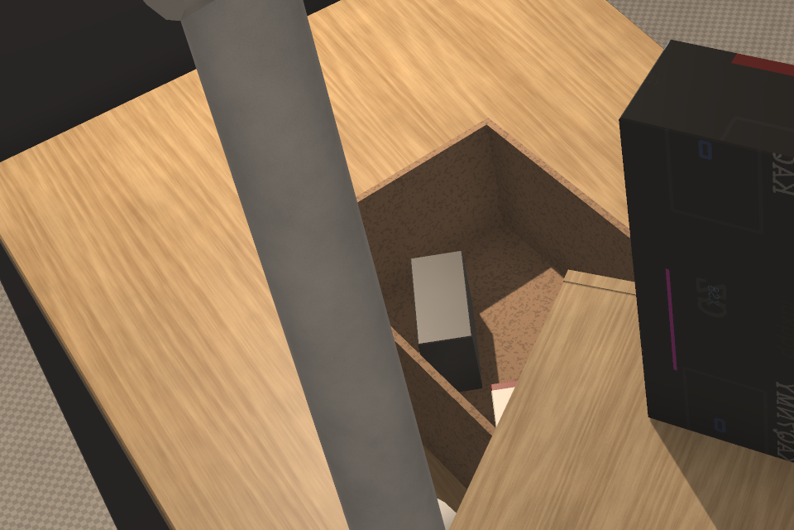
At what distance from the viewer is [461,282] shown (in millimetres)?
1417

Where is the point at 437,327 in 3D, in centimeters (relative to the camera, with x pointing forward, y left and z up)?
(138.8, -3.2, -4.9)

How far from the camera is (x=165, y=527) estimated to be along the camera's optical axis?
216.0 centimetres

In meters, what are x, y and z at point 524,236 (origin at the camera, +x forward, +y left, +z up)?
(1.522, -0.110, 0.025)

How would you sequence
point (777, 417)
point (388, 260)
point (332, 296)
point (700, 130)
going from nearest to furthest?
point (700, 130) < point (777, 417) < point (332, 296) < point (388, 260)

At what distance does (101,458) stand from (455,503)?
78.6 centimetres

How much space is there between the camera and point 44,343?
1889mm

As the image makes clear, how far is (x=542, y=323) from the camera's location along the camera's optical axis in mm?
1460

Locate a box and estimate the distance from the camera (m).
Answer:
(446, 319), 1.393 m

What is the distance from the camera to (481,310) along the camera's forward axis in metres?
1.481

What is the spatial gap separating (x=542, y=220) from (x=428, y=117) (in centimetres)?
24.0

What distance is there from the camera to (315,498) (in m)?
1.376

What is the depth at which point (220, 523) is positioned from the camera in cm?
137.4

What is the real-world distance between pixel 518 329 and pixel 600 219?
0.442 ft

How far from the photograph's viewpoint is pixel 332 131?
0.901 meters

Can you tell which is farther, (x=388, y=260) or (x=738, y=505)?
(x=388, y=260)

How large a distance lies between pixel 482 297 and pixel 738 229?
70.4cm

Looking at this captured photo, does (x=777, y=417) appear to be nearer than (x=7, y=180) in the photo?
Yes
